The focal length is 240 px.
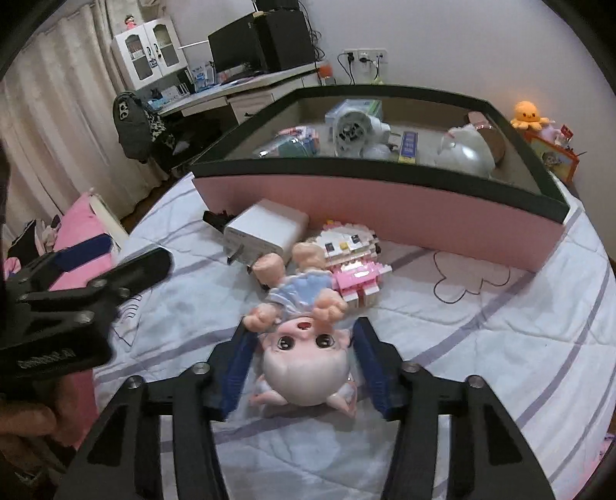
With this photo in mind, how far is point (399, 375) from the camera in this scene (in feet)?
0.238

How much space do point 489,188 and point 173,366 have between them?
20.9 centimetres

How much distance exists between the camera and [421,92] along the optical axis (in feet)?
0.725

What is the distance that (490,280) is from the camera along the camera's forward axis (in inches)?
4.54

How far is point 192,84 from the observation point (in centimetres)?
160.8

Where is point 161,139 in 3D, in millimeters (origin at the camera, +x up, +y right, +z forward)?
(879, -1004, 1296)

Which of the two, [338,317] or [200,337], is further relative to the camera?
[200,337]

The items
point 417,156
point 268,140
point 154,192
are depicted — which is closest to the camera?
point 417,156

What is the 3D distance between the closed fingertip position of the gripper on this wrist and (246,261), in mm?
52

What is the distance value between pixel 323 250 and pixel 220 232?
0.107 meters

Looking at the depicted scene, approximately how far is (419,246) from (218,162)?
155 millimetres

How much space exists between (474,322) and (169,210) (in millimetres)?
300

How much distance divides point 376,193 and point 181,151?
178.3 centimetres

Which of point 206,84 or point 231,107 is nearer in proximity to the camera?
point 231,107

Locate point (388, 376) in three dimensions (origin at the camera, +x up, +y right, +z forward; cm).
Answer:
(-4.0, 3.0, 7.3)

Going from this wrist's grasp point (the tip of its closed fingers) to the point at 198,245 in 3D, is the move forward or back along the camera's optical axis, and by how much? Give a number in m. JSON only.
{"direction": "forward", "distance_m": 0.059}

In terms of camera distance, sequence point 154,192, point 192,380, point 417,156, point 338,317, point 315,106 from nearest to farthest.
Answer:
point 192,380, point 338,317, point 417,156, point 315,106, point 154,192

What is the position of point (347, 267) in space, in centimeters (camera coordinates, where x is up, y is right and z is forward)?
(-0.2, 2.3, 12.5)

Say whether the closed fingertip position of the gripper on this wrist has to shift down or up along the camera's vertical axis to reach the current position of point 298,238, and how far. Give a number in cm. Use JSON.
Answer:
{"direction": "up", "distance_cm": 5.2}

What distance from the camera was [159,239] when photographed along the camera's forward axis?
0.685ft

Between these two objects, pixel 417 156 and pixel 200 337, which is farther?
pixel 417 156

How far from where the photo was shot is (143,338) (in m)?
0.140

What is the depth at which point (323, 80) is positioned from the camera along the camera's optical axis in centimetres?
102.1

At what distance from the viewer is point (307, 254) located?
0.405ft

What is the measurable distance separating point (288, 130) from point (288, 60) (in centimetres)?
108.6

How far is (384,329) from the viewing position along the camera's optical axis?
0.117 metres

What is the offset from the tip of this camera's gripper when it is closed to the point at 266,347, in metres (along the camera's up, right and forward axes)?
(0.000, -0.017, -0.031)
